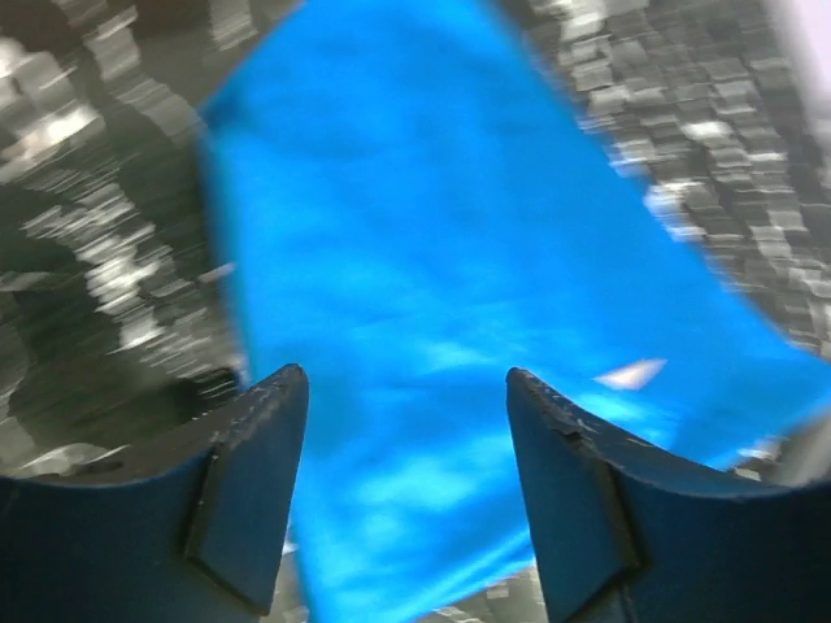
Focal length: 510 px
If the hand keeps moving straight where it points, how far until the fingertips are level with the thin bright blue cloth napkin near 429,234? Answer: Roughly 114 millimeters.
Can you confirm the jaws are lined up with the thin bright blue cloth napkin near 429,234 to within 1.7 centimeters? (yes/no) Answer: No.
